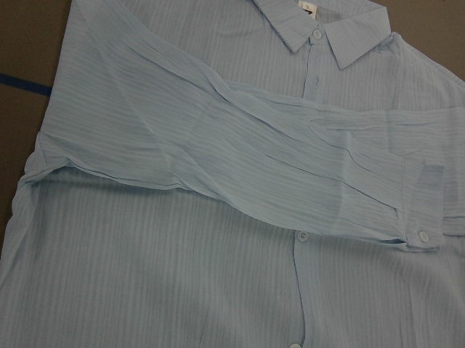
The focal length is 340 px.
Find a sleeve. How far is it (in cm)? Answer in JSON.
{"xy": [141, 115], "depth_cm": 33.8}
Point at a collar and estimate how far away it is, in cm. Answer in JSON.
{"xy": [364, 27], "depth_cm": 44.6}
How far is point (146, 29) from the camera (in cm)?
36.7
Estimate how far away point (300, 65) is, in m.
0.41
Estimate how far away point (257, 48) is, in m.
0.40
